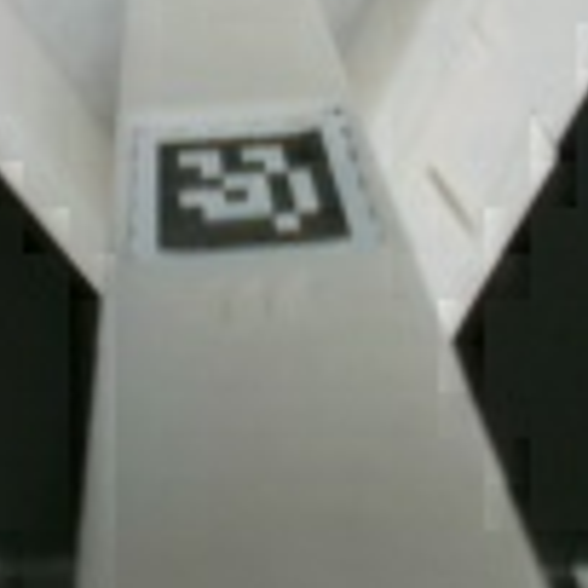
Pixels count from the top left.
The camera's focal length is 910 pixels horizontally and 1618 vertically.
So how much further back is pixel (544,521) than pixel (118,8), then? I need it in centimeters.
Roughly 4.3 cm.
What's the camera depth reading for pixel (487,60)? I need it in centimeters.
Roughly 15.8 cm.
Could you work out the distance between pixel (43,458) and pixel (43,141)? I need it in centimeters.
Roughly 5.7 cm.
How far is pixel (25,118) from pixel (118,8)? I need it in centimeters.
Roughly 2.8 cm.
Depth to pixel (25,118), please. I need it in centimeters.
Roughly 15.2 cm.
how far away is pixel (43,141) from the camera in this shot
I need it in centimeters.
Roughly 15.3 cm.
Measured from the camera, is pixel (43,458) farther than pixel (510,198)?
Yes.
